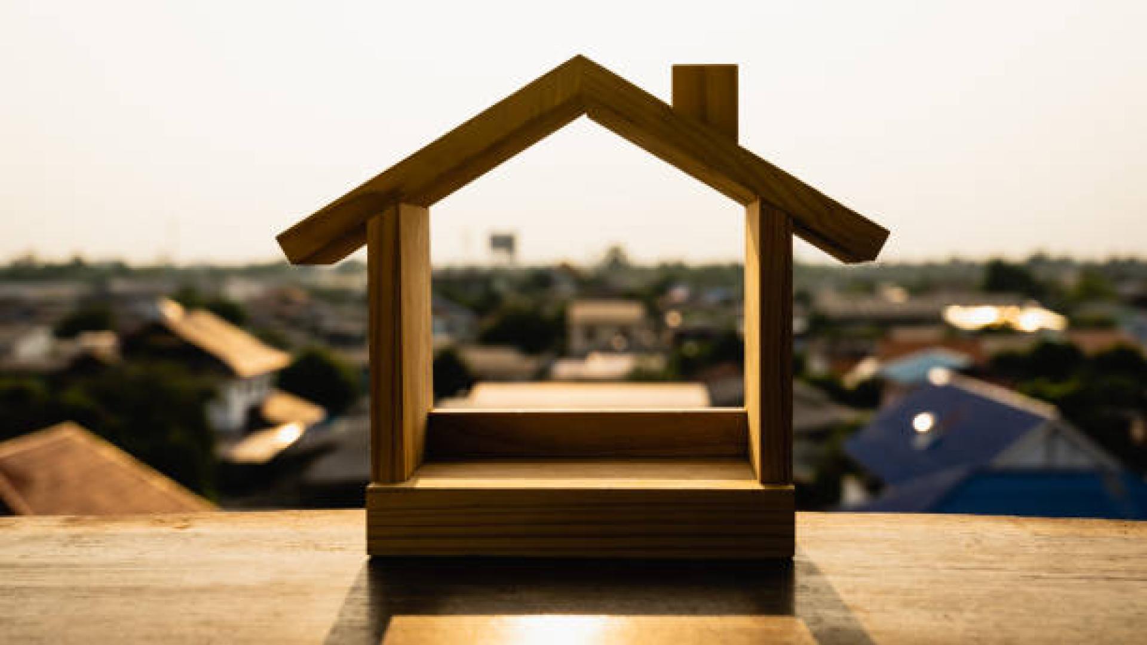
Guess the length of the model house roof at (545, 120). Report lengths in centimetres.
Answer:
17.4 cm
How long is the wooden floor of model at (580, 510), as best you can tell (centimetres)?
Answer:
12.5 cm
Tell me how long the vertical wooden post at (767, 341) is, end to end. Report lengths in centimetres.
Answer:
8.2 cm
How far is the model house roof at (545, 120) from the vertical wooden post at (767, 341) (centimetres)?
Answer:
9.2 cm
